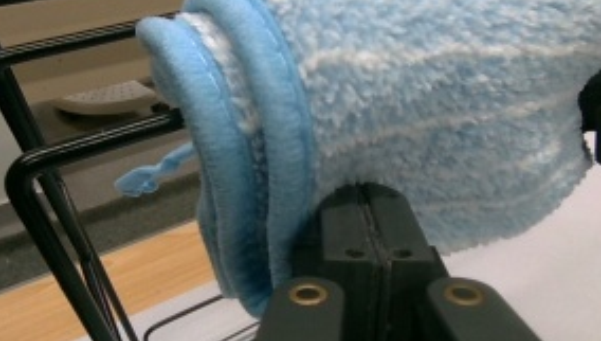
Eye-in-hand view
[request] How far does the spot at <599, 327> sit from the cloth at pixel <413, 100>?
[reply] Around 35.5 cm
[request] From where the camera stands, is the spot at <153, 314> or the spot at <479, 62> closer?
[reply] The spot at <479, 62>
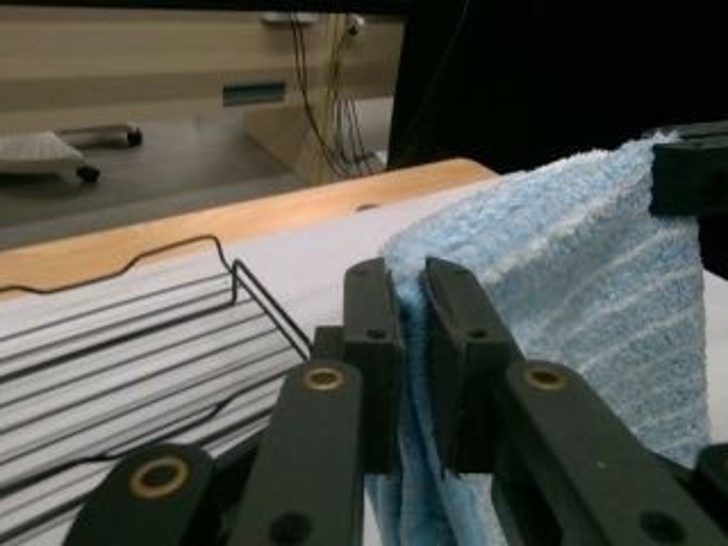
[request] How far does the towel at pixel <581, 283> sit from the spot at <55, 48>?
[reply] Around 137.8 cm
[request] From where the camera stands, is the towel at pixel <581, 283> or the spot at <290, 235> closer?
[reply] The towel at pixel <581, 283>
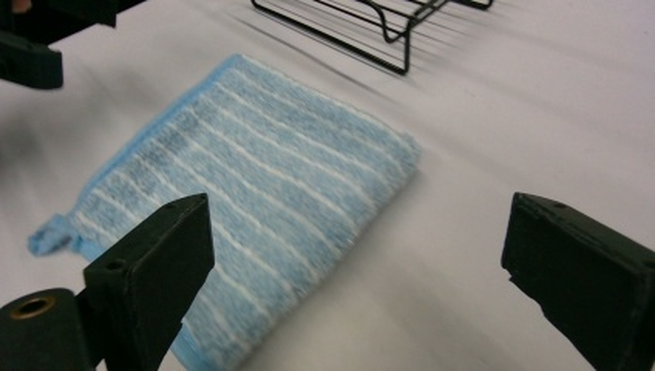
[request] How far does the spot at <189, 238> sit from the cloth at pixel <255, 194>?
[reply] Around 8.9 cm
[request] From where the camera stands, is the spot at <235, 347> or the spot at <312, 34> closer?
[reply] The spot at <235, 347>
